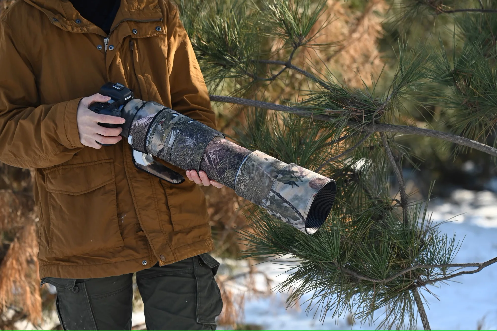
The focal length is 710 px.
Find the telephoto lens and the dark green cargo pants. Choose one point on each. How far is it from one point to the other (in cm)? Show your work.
Telephoto lens: pixel (226, 164), depth ≈ 171.0 cm
Dark green cargo pants: pixel (158, 293), depth ≈ 198.2 cm
Gap across the image ≈ 41.3 cm
Depth gap = 198.2 - 171.0 = 27.2 cm
Distance = sqrt(gap across the image^2 + depth gap^2) = sqrt(41.3^2 + 27.2^2) = 49.5 cm
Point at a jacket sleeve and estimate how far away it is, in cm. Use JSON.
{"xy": [186, 73], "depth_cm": 203.3}
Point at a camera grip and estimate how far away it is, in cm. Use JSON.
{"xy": [105, 111], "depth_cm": 177.0}
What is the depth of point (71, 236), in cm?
187.2
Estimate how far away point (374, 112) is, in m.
1.906
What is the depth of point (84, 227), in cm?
188.3
